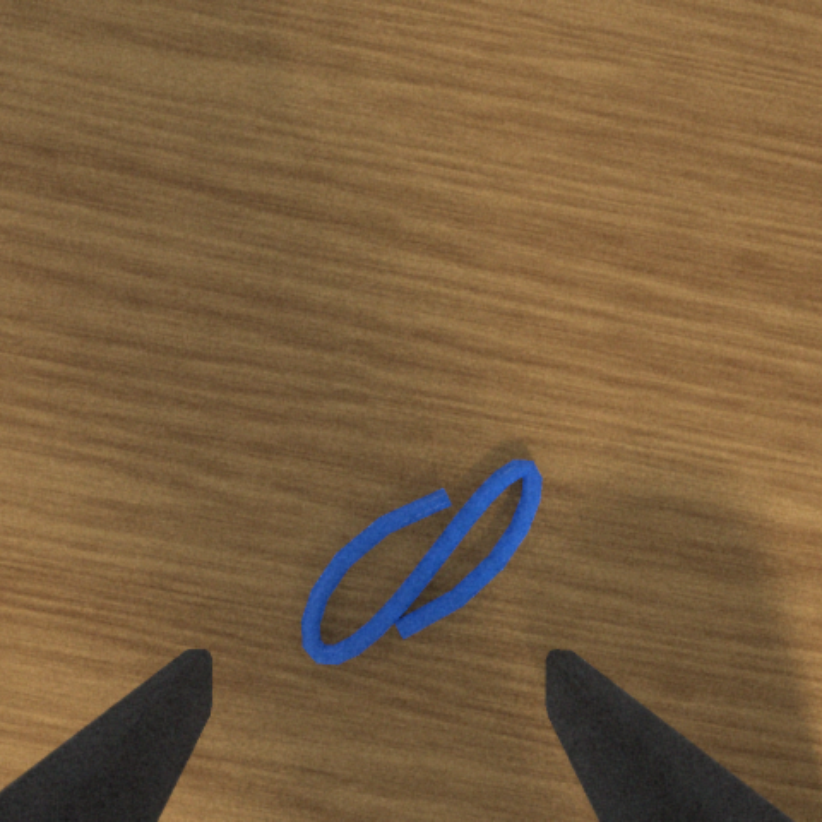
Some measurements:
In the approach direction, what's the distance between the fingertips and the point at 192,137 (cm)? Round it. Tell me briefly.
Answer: Approximately 11 centimeters.
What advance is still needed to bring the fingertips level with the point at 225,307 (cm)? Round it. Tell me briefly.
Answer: The point at 225,307: 11 centimeters.
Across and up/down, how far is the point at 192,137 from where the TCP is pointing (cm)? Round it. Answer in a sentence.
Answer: The offset is 7 centimeters left and 15 centimeters up.
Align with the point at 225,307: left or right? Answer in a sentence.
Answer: For the point at 225,307, it's left.
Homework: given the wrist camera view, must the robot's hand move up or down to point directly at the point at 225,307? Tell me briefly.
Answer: Up, in its own frame.
